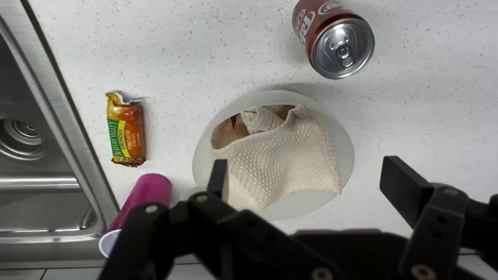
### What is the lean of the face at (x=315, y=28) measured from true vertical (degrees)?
3 degrees

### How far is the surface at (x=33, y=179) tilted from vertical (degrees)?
83 degrees

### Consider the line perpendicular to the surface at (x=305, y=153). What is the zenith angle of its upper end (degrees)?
11 degrees

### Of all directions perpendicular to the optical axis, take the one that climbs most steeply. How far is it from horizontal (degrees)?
39 degrees

